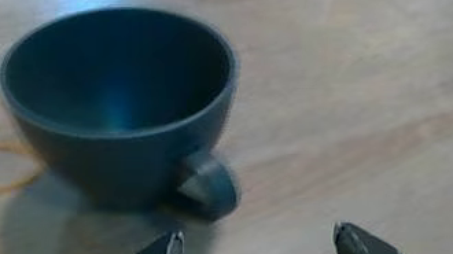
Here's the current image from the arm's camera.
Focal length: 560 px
Could you tell me the width of the dark cup?
1. 0.081m
2. 0.048m
1.
